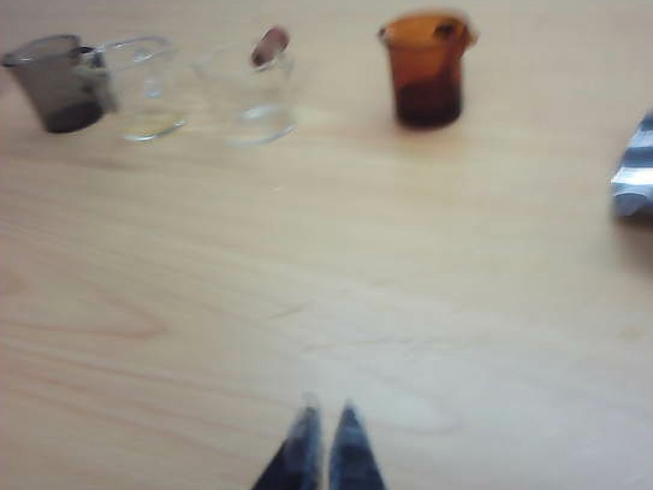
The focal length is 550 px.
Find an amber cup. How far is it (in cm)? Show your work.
Pixel: (426, 66)
Opposite edges: (421, 11), (446, 125)
Span in the image = √((446 − 421)² + (125 − 11)²) = 117 px
Real span ≈ 8.2 cm
Depth = focal length × real span ÷ span in the image = 550 × 8.2 ÷ 117 = 38.5 cm
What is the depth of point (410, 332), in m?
0.247
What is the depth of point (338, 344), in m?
0.247
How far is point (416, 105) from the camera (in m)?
0.372
